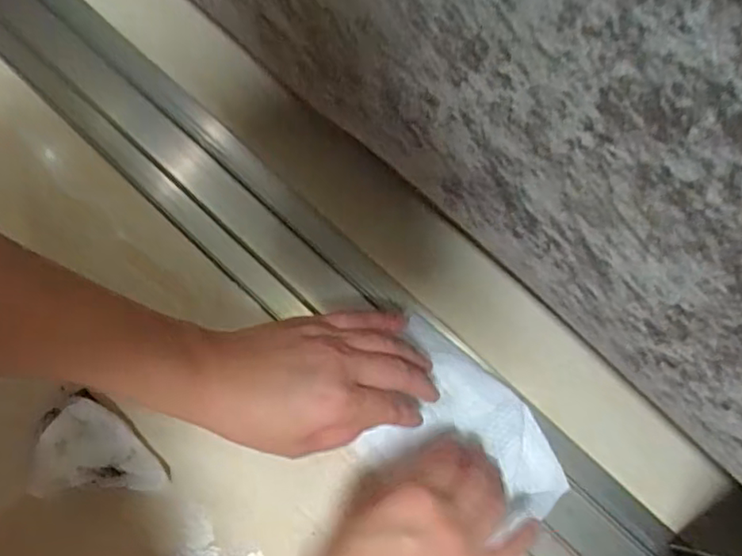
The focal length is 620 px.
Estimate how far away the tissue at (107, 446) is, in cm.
38.5
